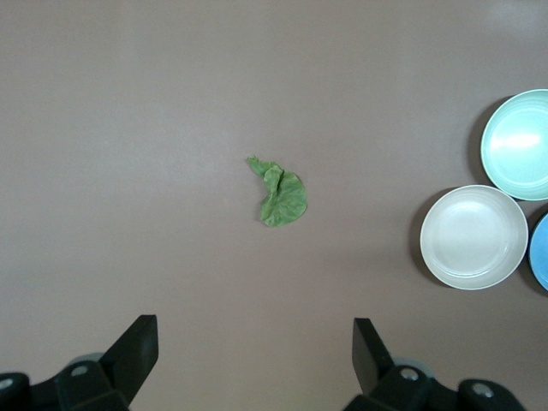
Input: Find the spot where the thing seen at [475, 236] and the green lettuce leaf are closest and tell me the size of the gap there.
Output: ~0.216 metres
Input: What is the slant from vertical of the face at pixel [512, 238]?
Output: ~60 deg
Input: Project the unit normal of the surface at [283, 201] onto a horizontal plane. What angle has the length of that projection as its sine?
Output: ~1 deg
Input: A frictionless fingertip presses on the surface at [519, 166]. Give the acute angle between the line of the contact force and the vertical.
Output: ~3 deg
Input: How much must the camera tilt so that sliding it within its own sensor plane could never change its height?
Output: ~5 deg
